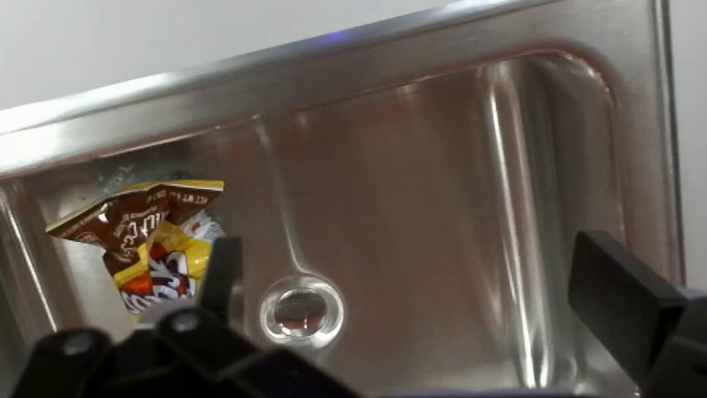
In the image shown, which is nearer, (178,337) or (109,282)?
(178,337)

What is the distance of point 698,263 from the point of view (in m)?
0.403

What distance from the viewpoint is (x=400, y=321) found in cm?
50.7

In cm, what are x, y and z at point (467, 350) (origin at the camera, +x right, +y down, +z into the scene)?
(9.3, 12.5, 52.2)

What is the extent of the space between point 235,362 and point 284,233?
37.4cm

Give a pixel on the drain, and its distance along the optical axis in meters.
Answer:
[302,312], 0.493 meters

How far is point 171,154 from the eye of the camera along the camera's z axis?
1.432ft

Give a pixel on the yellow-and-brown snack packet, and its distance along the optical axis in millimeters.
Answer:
(156, 254), 418 millimeters

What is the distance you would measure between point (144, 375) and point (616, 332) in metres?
0.104

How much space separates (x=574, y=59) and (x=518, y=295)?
0.212m

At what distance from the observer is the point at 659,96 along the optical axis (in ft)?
1.194

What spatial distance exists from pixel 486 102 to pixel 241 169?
0.602 feet

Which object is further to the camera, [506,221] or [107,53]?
[506,221]

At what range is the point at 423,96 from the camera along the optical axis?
45.3cm

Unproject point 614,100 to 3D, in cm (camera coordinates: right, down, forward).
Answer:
(14.7, -5.6, 36.3)

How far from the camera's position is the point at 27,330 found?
1.379 feet

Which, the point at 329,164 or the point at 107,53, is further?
the point at 329,164

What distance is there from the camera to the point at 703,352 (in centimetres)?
10.2

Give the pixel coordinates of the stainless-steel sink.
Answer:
(336,68)

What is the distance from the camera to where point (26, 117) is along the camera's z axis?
30.3 cm
